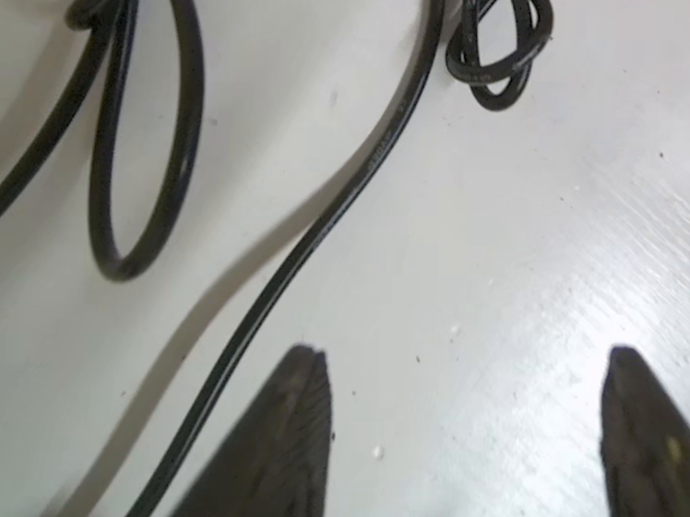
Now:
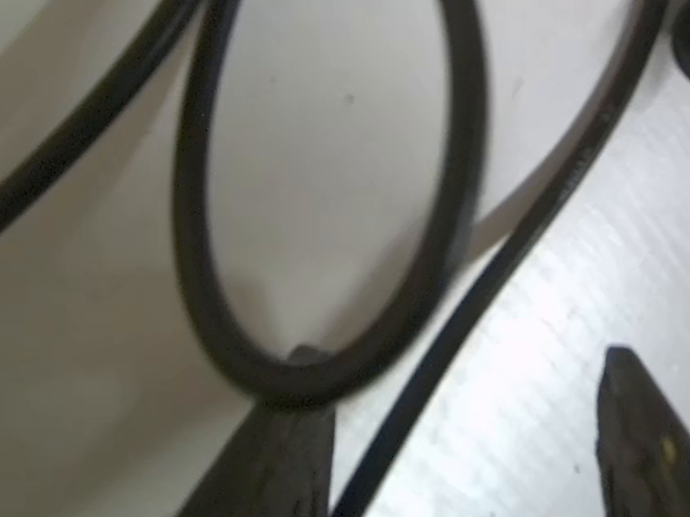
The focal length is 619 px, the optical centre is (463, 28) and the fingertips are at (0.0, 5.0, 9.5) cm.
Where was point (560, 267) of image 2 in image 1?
[386, 217]
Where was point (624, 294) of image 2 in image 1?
[442, 232]
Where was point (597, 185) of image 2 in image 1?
[406, 157]
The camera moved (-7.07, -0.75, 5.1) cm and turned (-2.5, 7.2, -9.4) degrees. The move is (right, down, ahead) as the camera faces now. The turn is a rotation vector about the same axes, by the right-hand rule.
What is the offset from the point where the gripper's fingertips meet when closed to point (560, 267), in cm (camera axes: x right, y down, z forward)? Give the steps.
Match in image 1: (386, 217)
Lens distortion: small
Corrected for the turn = (386, 217) rotated by (2.5, -7.2, 9.4) degrees = (279, 171)
Shift in x = 279 - 560 = -281 px
Pixels from centre = 279 - 463 = -184 px
Depth = (focal length * move right - pixels from centre * move ahead) / shift = (619 * (-7.07) - (-184) * 5.1) / (-281) = (-4376.33 - (-938.4)) / (-281) = -3437.93 / (-281) = 12.2 cm
Right of the camera ~ 1.9 cm
Down from the camera ~ 4.4 cm
Offset = (right, down, depth) - fingertips = (1.9, 4.4, 12.2) - (0.0, 5.0, 9.5) = (1.9, -0.6, 2.7) cm
Between the fingers? no
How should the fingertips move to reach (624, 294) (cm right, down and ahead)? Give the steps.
Match in image 1: (442, 232)
Lens distortion: small
Corrected for the turn = (442, 232) rotated by (2.5, -7.2, 9.4) degrees = (333, 193)
Shift in x = 333 - 624 = -291 px
Pixels from centre = 333 - 463 = -130 px
Depth = (focal length * move right - pixels from centre * move ahead) / shift = (619 * (-7.07) - (-130) * 5.1) / (-291) = (-4376.33 - (-663)) / (-291) = -3713.33 / (-291) = 12.8 cm
Right of the camera ~ 3.3 cm
Down from the camera ~ 5.2 cm
Offset = (right, down, depth) - fingertips = (3.3, 5.2, 12.8) - (0.0, 5.0, 9.5) = (3.3, 0.2, 3.3) cm
Between the fingers? no
